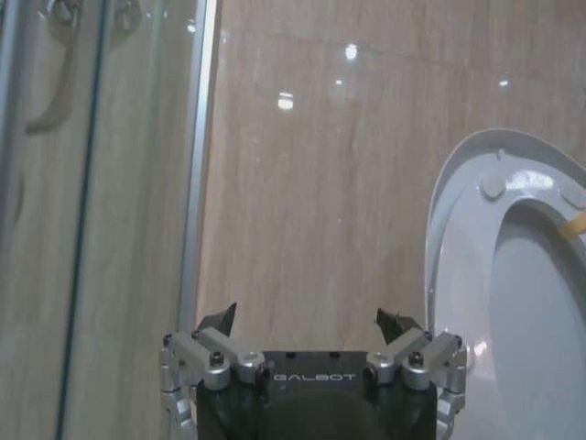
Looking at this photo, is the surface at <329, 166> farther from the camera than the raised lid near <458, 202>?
yes

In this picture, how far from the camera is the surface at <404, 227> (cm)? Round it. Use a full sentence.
The camera is separated from the surface at <404, 227> by 73 cm.

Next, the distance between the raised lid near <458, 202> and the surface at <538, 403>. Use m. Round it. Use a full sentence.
A straight line from the raised lid near <458, 202> to the surface at <538, 403> would be 0.24 m long.

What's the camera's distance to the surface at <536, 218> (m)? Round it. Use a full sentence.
From where the picture was taken, the surface at <536, 218> is about 0.46 m away.

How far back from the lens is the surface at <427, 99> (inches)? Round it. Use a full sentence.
The distance between the lens and the surface at <427, 99> is 30 in.

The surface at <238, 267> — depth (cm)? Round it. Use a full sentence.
The surface at <238, 267> appears at a camera distance of 70 cm.

